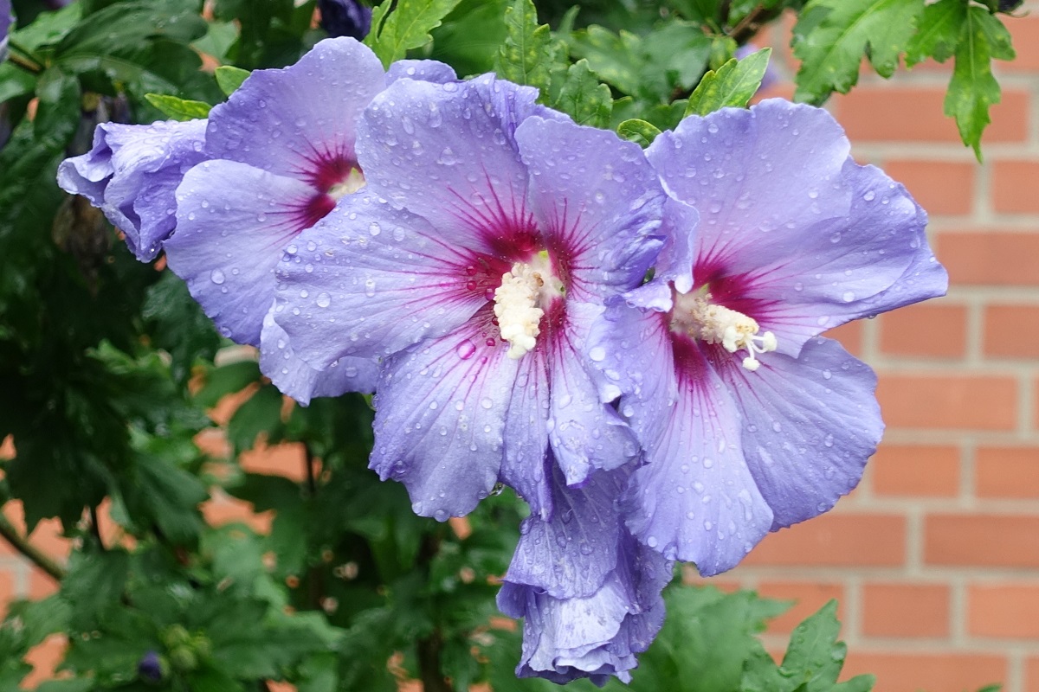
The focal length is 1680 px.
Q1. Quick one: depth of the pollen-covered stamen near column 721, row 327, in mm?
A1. Approx. 331 millimetres

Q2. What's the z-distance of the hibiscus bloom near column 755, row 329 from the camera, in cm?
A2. Approx. 32.7 centimetres

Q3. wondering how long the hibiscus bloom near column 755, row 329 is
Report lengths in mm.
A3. Approx. 90 millimetres

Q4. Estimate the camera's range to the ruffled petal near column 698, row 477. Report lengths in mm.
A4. Approx. 321 millimetres

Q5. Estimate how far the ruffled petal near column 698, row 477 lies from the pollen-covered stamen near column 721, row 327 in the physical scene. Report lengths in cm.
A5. Approx. 3.1 centimetres

